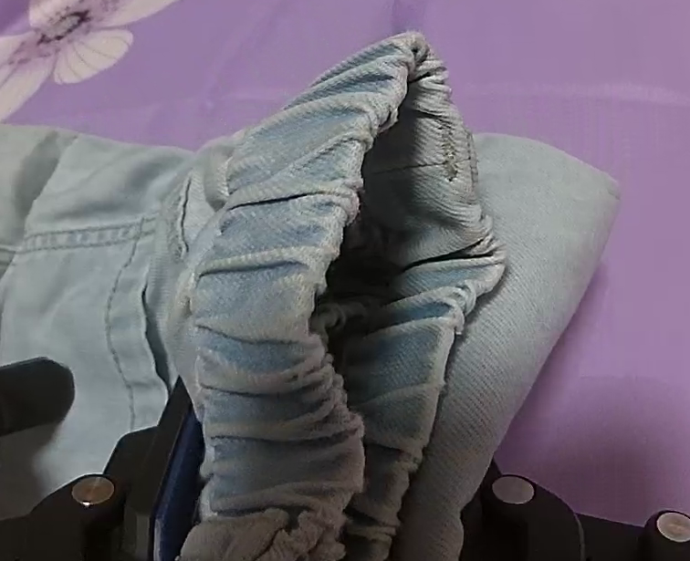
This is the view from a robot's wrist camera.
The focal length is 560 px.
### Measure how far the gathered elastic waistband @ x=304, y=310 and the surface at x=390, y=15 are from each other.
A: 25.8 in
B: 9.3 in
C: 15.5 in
B: 9.3 in

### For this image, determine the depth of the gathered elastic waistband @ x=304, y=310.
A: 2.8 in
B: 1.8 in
A: 2.8 in

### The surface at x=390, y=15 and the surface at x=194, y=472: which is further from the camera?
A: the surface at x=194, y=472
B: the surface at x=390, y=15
B: the surface at x=390, y=15

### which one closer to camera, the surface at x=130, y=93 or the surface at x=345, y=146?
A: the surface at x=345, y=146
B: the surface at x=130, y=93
A: the surface at x=345, y=146

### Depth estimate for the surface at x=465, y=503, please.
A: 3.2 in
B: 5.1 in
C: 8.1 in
A: 3.2 in

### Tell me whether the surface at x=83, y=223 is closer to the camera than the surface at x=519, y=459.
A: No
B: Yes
A: No

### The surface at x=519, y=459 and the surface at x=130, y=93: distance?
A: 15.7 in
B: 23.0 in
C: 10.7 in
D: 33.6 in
C: 10.7 in

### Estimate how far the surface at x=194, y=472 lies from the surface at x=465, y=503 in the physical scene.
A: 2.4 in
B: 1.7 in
B: 1.7 in

